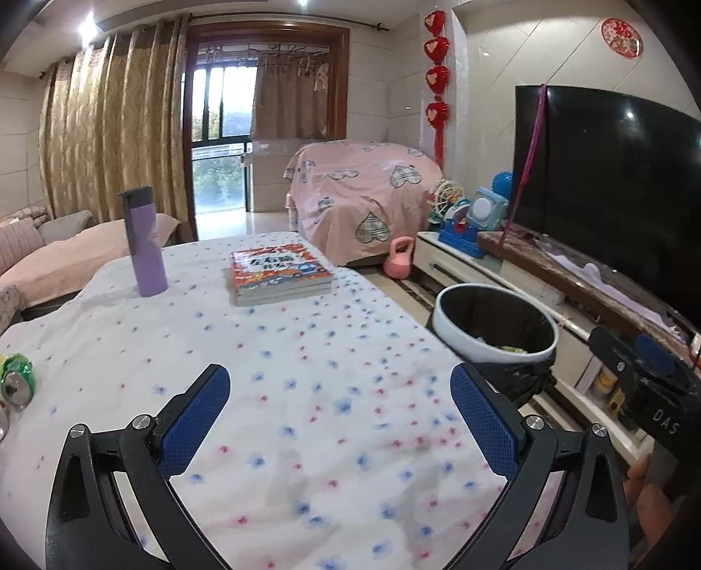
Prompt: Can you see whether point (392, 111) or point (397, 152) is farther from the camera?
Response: point (392, 111)

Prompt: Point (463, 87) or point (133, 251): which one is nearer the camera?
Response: The closer one is point (133, 251).

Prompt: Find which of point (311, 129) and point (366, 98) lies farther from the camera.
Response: The farther one is point (311, 129).

